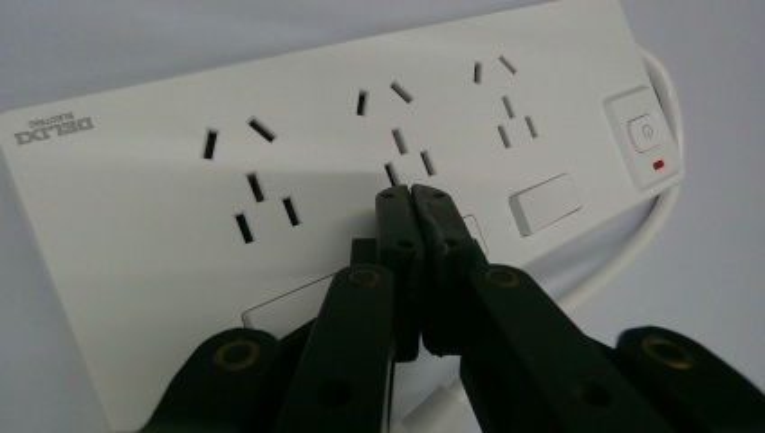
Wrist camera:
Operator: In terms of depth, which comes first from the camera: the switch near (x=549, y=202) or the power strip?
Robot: The power strip.
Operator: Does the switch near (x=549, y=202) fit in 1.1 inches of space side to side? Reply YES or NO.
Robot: YES.
